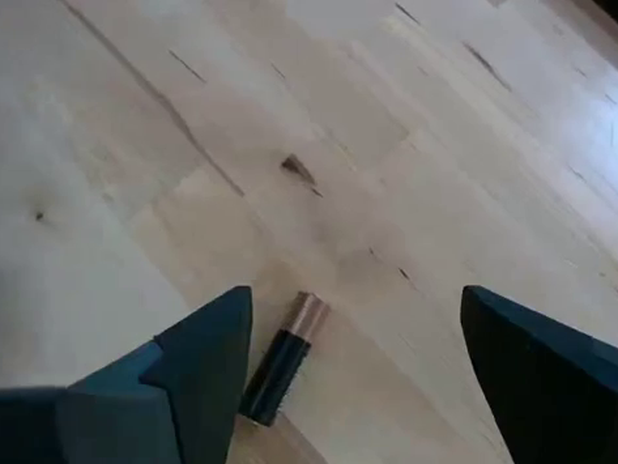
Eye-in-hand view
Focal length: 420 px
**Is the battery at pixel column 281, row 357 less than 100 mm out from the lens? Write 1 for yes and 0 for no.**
0

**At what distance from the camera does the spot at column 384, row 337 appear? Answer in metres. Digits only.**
0.170

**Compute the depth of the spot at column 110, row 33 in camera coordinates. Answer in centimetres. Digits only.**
19.7

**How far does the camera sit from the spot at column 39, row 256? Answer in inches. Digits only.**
6.5

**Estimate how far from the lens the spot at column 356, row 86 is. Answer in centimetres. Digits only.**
20.3

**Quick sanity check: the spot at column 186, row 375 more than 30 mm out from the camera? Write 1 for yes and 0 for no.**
1

